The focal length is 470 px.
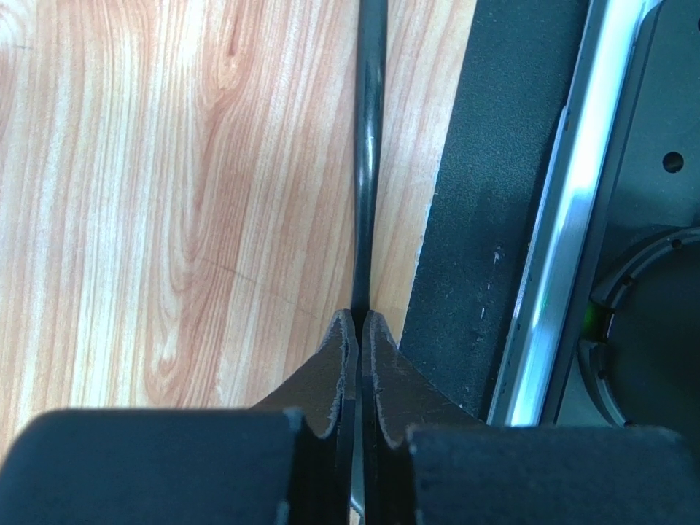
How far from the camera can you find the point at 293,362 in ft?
0.51

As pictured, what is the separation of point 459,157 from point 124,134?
0.11 metres

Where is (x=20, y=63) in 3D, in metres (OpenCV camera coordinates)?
(-0.107, -0.065, 0.156)

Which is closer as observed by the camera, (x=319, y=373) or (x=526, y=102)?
(x=319, y=373)

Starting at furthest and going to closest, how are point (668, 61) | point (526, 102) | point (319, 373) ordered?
point (526, 102) → point (668, 61) → point (319, 373)

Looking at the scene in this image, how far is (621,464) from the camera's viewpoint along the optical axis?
0.101 ft

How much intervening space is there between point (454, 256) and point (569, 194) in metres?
0.04

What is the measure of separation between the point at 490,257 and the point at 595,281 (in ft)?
0.11

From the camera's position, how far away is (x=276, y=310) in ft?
0.51

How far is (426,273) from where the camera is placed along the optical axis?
0.16 m

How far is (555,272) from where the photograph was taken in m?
0.14

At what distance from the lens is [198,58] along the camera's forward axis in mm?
152

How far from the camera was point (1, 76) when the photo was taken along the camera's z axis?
0.16 metres

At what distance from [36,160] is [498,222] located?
0.15 m

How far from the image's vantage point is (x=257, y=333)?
0.16 meters

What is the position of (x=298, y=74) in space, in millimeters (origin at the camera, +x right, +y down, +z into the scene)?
(-16, -59, 151)

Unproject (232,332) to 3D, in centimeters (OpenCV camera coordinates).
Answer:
(-3.8, 2.3, 15.6)

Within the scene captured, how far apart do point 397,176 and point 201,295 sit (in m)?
0.07

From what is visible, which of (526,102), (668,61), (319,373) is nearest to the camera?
(319,373)

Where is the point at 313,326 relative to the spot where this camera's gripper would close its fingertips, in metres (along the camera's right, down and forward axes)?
(-0.015, 0.000, 0.006)

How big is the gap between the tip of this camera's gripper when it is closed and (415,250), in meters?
0.03

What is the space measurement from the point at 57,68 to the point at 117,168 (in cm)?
3.7

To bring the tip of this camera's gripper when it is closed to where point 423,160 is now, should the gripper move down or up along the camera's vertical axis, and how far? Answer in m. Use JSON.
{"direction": "up", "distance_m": 0.053}

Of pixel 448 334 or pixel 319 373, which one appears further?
pixel 448 334

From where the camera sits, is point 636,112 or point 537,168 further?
point 537,168

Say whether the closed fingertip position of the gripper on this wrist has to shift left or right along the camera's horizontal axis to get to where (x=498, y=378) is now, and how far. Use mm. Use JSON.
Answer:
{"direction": "right", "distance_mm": 49}

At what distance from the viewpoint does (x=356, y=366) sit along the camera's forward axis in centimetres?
10.0
